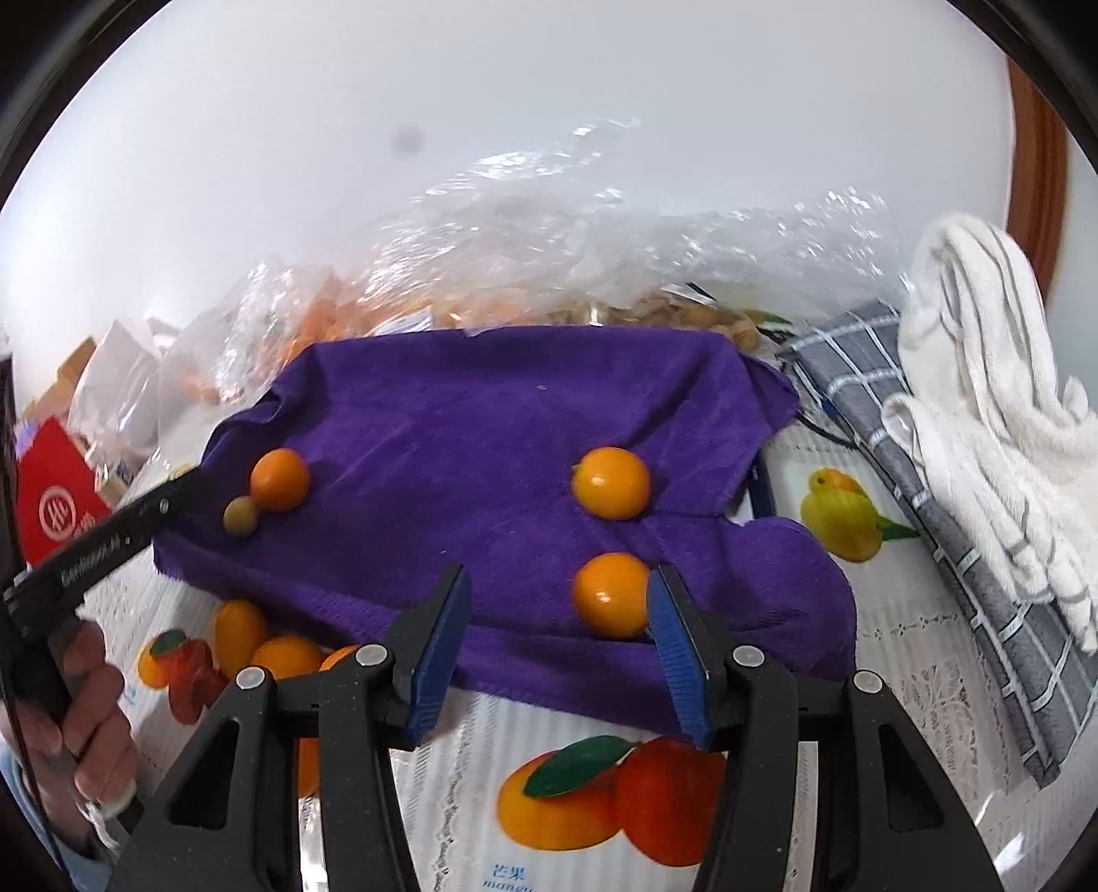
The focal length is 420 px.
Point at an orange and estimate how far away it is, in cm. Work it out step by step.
Position in the image: (611, 484)
Edge pixels: (572, 478), (651, 488)
Span in pixels = √((651 − 572)² + (488 − 478)²) = 80 px
Actual span ≈ 3.5 cm
Depth = focal length × actual span / span in pixels = 420 × 3.5 / 80 = 18.4 cm
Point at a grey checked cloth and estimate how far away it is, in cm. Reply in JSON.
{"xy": [848, 364], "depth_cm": 21.4}
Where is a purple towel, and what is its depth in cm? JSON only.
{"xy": [440, 444], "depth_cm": 24.5}
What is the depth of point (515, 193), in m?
0.28
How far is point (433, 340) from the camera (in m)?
0.28
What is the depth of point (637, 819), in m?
0.11
